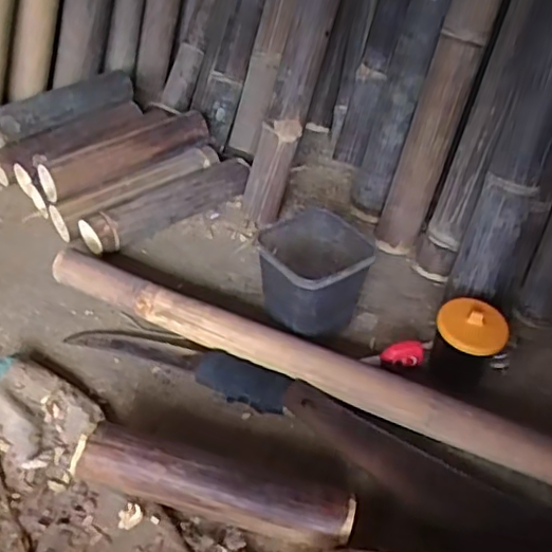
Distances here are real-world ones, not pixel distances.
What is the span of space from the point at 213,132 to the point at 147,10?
27.7cm

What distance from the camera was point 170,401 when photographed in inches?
28.92

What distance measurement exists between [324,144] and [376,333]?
1.488ft

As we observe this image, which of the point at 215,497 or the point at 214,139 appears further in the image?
the point at 214,139

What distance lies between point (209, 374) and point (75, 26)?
674mm

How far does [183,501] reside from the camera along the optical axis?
1.986 ft

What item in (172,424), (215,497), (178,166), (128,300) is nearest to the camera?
(215,497)

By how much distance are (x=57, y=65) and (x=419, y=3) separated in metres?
0.615

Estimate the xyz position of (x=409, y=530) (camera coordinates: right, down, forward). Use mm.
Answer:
(136, 258, 663)

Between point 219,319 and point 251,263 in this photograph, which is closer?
point 219,319

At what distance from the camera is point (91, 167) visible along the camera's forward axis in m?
0.907

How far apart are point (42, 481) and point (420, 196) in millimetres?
576

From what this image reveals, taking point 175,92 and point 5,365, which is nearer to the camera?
point 5,365

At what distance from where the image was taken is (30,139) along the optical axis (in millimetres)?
996

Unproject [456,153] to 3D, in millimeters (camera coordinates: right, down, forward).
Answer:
(235, -159, 849)

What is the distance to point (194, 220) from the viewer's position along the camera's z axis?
95.6 centimetres

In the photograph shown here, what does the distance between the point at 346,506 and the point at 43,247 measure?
570 millimetres

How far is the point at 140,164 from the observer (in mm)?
959

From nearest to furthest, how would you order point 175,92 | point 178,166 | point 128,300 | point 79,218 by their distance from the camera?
point 128,300 < point 79,218 < point 178,166 < point 175,92

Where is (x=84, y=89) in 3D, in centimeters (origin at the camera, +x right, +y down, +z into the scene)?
(-31.1, -30.3, 105.8)

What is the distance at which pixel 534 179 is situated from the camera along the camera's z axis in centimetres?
73.5

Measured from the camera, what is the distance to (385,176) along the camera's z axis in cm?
94.8

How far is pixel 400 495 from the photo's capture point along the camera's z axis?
0.665m
